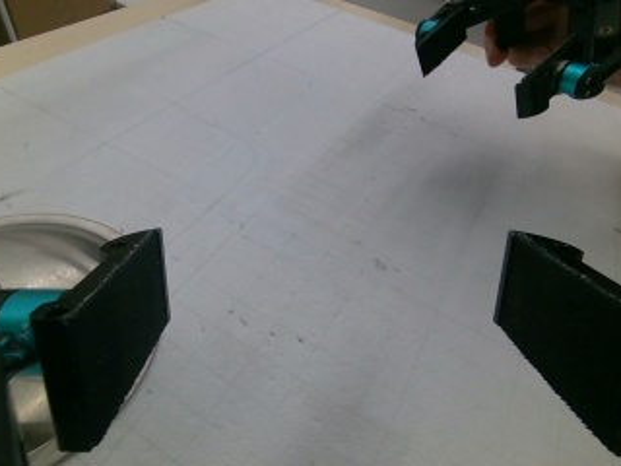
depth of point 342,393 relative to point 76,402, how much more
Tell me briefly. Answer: Close to 5.4 inches.
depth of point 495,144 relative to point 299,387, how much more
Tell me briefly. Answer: Close to 7.3 inches.
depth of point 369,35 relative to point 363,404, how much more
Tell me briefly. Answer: Close to 12.5 inches.
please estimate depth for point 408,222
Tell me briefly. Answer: About 11.4 inches from the camera.
